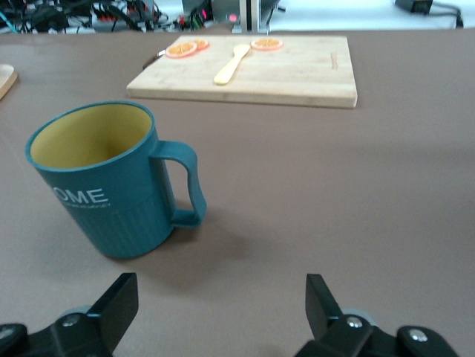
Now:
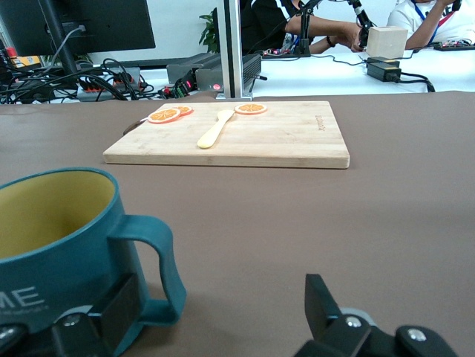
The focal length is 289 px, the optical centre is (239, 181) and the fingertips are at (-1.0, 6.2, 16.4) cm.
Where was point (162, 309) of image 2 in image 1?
[188, 216]
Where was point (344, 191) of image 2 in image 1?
[347, 129]
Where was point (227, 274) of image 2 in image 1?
[239, 193]
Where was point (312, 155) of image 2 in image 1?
[321, 94]
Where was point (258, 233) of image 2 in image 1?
[267, 164]
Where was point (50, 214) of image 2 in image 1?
[98, 139]
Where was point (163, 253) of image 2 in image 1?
[191, 170]
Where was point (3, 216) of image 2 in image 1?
[65, 139]
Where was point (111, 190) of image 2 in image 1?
[148, 120]
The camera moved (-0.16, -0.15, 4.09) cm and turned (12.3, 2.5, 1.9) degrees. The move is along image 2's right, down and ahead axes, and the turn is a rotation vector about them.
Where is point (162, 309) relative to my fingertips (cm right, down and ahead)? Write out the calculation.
In image 1: (188, 216)
Lens distortion: small
Without the rotation = (188, 216) rotated by (-12.3, -2.5, -1.9) degrees = (174, 284)
Shift in y = 284 - 309 = -25 px
Pixels from centre = 284 - 181 = 103 px
Depth = (focal length * move down - pixels from centre * move ahead) / shift = (289 * (-0.15) - 103 * 4.09) / (-25) = (-43.35 - 421.27) / (-25) = -464.62 / (-25) = 18.6 cm
Right of the camera = (x - centre x) * depth / focal length = (162 - 239) * 18.6 / 289 = -5.0 cm
Down from the camera = (y - centre y) * depth / focal length = (309 - 181) * 18.6 / 289 = 8.2 cm
Offset = (right, down, depth) - fingertips = (-5.0, 8.2, 18.6) - (-1.0, 6.2, 16.4) = (-4.0, 2.0, 2.2) cm
Between the fingers? no
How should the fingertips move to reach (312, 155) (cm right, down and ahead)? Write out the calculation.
In image 1: (321, 94)
Lens distortion: small
Without the rotation = (321, 94) rotated by (-12.3, -2.5, -1.9) degrees = (303, 157)
Shift in x = 303 - 312 = -9 px, too small to triangulate
Depth by eye ≈ 35.3 cm
Right of the camera = (x - centre x) * depth / focal length = (312 - 239) * 35.3 / 289 = 8.9 cm
Down from the camera = (y - centre y) * depth / focal length = (155 - 181) * 35.3 / 289 = -3.2 cm
Offset = (right, down, depth) - fingertips = (8.9, -3.2, 35.3) - (-1.0, 6.2, 16.4) = (9.9, -9.4, 18.9) cm
Between the fingers? no
